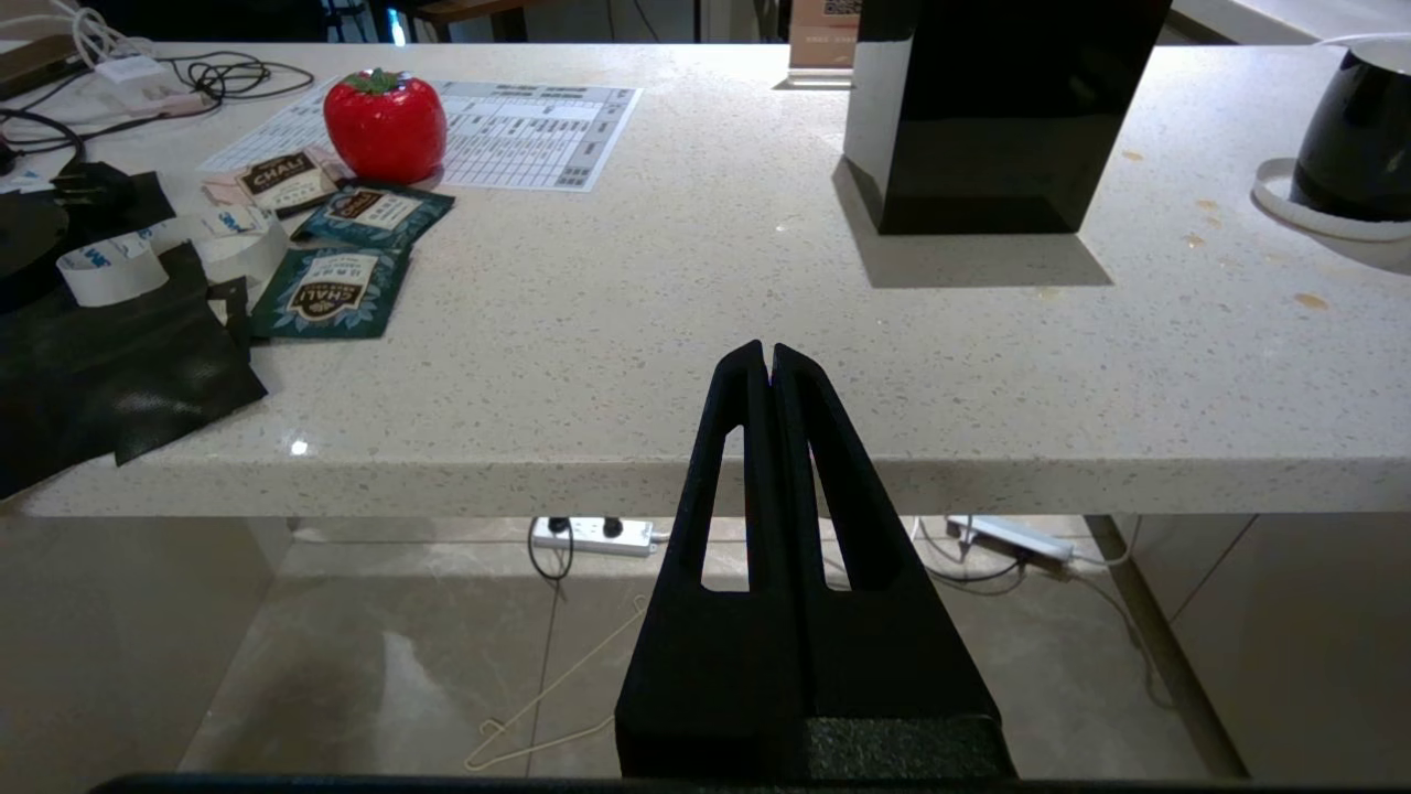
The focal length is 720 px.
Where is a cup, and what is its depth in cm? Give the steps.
Location: (1354, 158)
Edge pixels: (1350, 47), (1350, 217)
Apparent size = 217 − 47 = 170 px
Actual size ≈ 10.3 cm
Distance = focal length × actual size / apparent size = 720 × 10.3 / 170 = 43.6 cm
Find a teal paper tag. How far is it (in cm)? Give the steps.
Location: (331, 293)
Edge pixels: (264, 293), (397, 293)
Apparent size = 397 − 264 = 133 px
Actual size ≈ 7.5 cm
Distance = focal length × actual size / apparent size = 720 × 7.5 / 133 = 40.6 cm
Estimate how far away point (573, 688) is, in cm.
113.3
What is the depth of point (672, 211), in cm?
49.1
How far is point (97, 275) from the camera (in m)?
0.39
